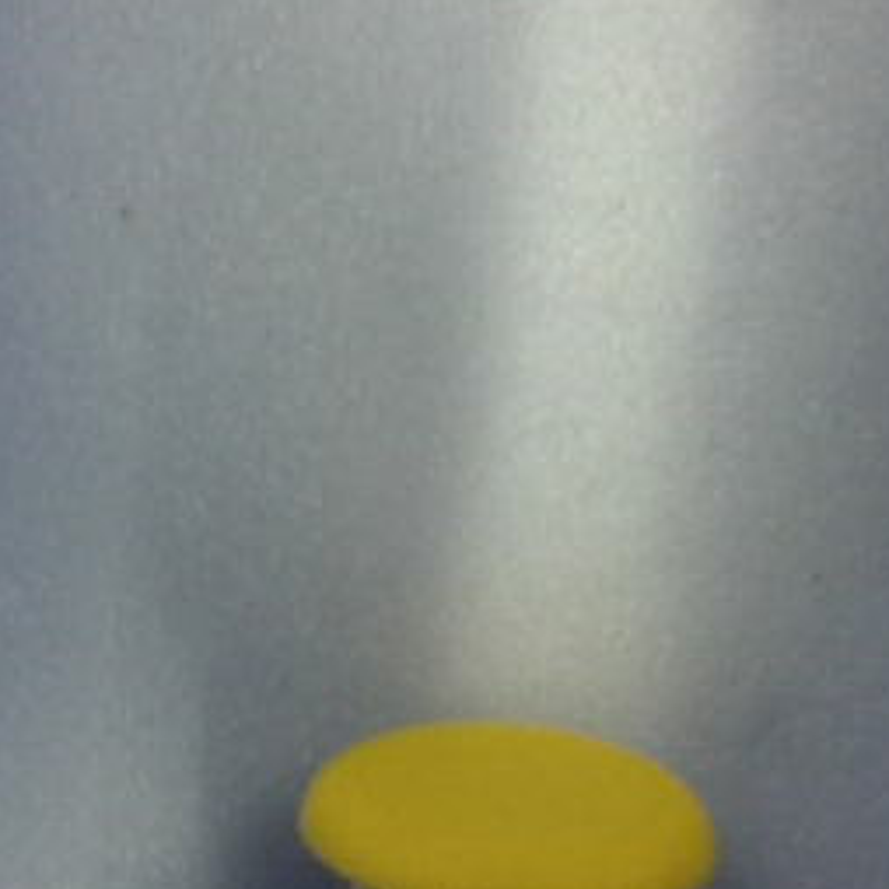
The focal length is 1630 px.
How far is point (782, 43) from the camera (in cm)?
16.6
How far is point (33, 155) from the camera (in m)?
0.170
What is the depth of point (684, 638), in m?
0.173
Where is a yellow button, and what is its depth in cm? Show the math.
Position in the image: (530, 838)
Edge pixels: (302, 834), (712, 834)
Apparent size = 712 - 302 = 410 px
Real size ≈ 4.3 cm
Distance = focal length × real size / apparent size = 1630 × 4.3 / 410 = 17.1 cm
